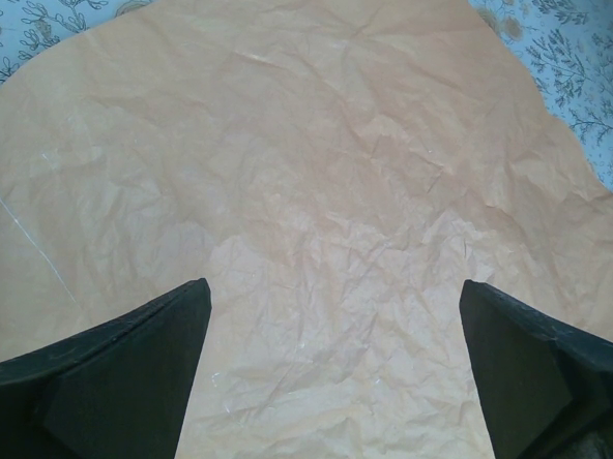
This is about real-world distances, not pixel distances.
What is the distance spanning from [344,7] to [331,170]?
0.159 meters

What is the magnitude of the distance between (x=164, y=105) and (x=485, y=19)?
368 mm

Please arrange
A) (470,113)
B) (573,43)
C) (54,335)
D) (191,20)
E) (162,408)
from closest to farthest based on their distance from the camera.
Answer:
(162,408) → (54,335) → (191,20) → (470,113) → (573,43)

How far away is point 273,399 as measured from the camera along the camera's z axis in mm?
326

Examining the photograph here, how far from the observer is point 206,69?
0.349 meters

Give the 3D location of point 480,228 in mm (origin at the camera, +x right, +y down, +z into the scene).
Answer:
(169, -1, 419)

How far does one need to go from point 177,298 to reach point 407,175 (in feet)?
1.025

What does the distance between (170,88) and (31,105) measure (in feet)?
0.288

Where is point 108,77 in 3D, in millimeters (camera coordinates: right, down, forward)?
(-135, -105, 317)

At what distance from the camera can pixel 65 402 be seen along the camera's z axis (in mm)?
75

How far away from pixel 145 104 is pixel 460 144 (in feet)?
0.945

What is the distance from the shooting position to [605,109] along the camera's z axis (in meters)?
0.539

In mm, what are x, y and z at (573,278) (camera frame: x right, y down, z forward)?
(281, 52, 444)

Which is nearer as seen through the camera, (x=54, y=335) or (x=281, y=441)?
(x=54, y=335)

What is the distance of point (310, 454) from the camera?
33.0 centimetres

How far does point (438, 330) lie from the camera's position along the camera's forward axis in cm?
38.7

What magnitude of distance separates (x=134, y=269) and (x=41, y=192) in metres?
0.072

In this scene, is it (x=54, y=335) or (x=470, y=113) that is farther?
(x=470, y=113)

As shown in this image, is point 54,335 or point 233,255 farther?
point 233,255

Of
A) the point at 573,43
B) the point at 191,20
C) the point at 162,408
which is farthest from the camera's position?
the point at 573,43

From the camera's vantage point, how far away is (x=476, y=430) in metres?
0.384

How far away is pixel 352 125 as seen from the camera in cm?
39.0

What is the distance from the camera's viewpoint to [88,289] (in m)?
0.291
